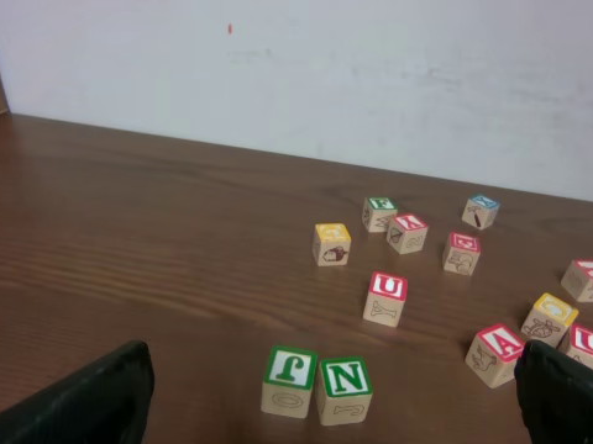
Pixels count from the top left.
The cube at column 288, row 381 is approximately 2.9 cm in width.
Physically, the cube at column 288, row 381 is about 4.1 cm in length.
